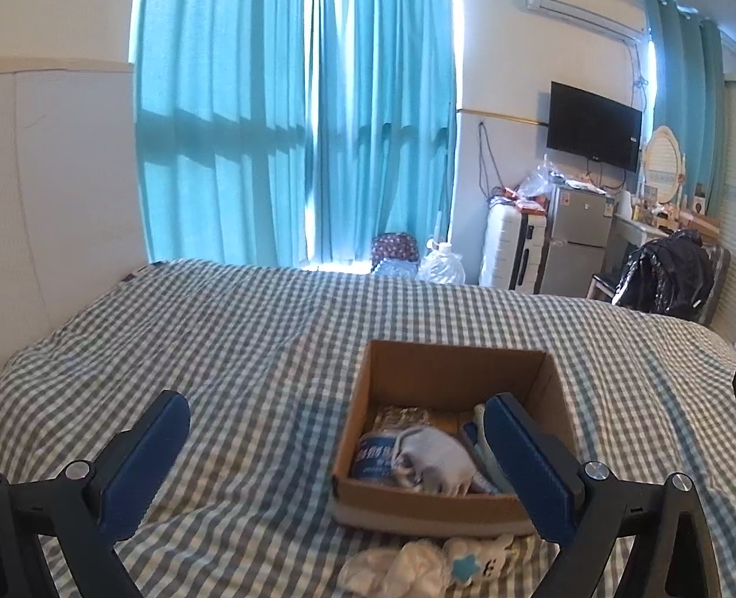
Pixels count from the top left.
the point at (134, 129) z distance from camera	0.62m
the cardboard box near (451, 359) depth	0.40m
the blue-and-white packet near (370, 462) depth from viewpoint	0.32m
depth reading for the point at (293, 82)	1.68m
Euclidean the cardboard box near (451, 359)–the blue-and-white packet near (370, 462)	0.15m
